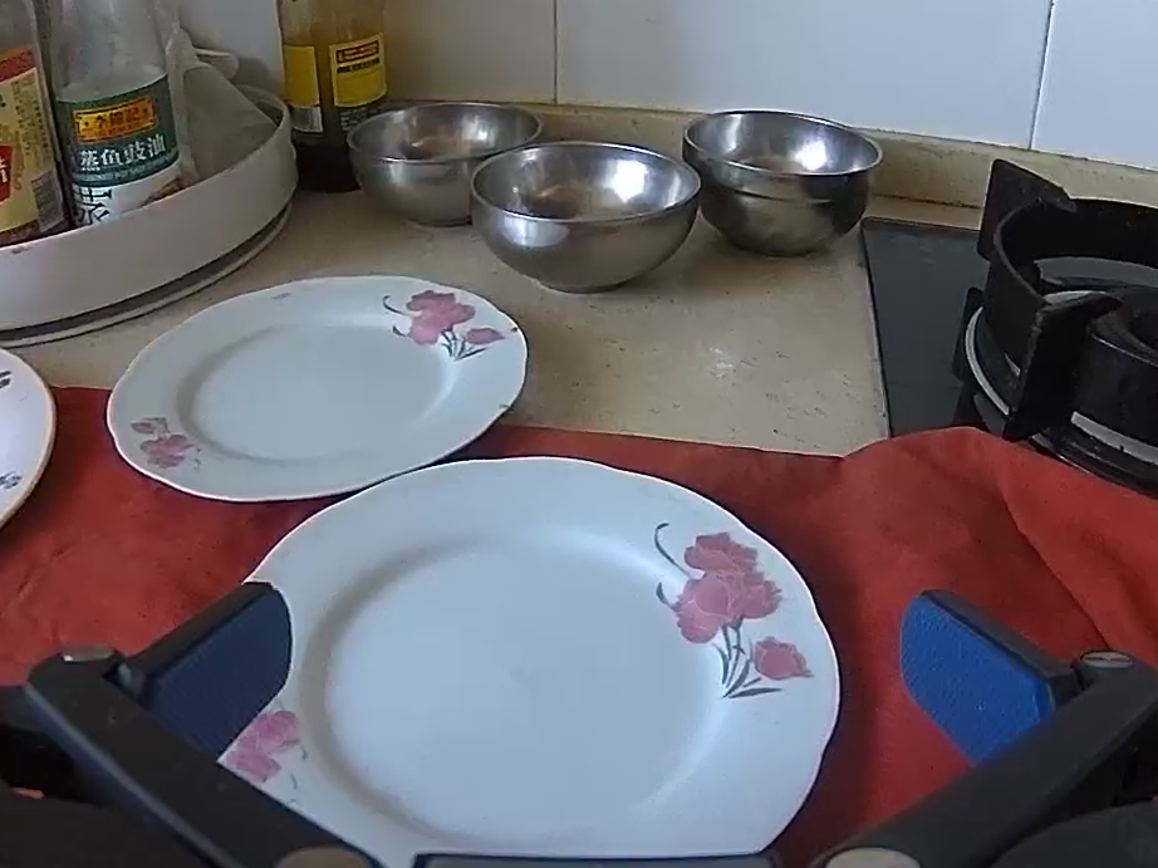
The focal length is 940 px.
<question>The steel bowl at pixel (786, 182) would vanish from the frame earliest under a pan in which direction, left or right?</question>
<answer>left</answer>
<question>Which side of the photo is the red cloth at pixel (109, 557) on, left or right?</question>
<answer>left</answer>
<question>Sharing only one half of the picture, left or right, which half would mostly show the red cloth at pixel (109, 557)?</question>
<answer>left</answer>
